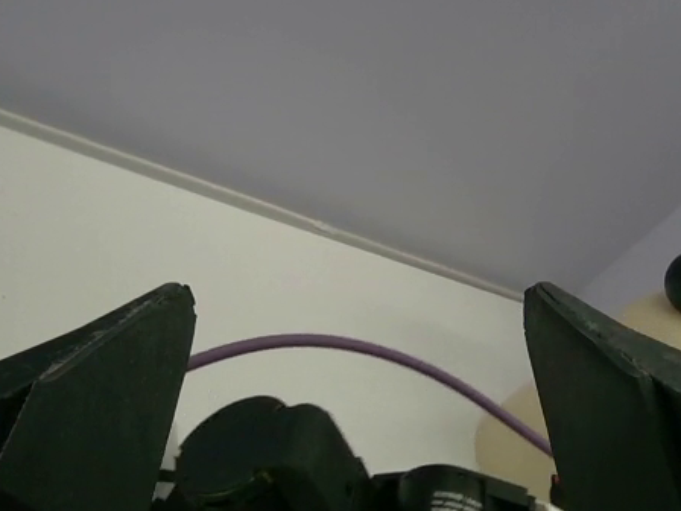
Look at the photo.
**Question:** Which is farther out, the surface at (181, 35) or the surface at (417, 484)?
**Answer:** The surface at (181, 35)

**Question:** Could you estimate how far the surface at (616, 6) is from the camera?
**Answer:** About 73.6 cm

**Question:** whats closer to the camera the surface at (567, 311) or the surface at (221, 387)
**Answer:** The surface at (567, 311)

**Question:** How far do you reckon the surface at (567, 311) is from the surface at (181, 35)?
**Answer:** About 68.9 cm

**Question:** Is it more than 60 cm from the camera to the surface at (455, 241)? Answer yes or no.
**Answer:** Yes

